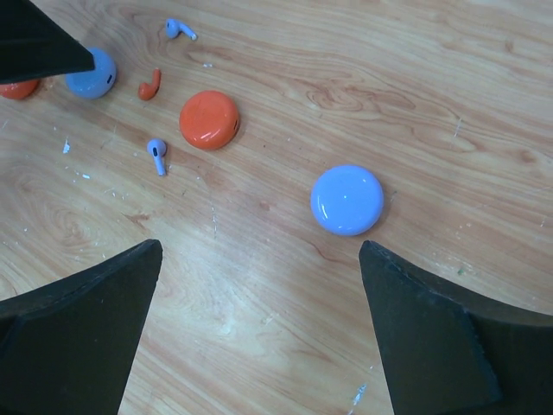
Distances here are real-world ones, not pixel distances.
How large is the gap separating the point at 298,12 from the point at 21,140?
0.994 feet

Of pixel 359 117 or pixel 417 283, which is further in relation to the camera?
pixel 359 117

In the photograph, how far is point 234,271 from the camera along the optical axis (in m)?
0.255

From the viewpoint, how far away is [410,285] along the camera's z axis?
99 millimetres

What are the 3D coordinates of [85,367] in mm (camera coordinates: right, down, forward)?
(-52, 44, 92)

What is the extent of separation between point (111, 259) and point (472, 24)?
28.8 cm

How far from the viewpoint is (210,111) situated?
0.872ft

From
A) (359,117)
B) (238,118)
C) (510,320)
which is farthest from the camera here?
(238,118)

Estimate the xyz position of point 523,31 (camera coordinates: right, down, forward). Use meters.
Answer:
(0.179, -0.124, 0.239)

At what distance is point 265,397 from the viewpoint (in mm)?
231

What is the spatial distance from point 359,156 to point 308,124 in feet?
0.159

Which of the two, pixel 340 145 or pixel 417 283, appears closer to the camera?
pixel 417 283

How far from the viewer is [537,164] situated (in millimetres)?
219

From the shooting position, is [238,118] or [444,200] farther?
[238,118]

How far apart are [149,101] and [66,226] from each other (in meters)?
0.137

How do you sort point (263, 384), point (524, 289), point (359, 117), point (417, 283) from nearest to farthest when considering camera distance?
point (417, 283), point (524, 289), point (263, 384), point (359, 117)

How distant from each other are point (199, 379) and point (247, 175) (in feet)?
0.518

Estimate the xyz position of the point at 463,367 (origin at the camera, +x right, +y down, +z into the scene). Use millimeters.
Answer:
(41, 35, 72)

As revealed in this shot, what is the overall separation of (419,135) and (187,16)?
242mm

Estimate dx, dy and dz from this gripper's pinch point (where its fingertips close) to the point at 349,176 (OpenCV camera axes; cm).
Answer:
(5.8, -3.9, 7.9)

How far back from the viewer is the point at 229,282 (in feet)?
0.835

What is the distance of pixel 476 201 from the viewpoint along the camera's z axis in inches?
8.80

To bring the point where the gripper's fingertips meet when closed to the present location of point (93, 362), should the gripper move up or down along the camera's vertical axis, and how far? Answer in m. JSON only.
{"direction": "down", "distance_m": 0.026}

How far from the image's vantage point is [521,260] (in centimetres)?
21.0

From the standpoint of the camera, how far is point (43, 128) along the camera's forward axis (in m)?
0.337

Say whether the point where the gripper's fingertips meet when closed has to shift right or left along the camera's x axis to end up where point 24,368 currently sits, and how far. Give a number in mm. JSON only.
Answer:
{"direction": "left", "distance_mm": 45}

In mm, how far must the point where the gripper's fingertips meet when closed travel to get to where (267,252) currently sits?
104
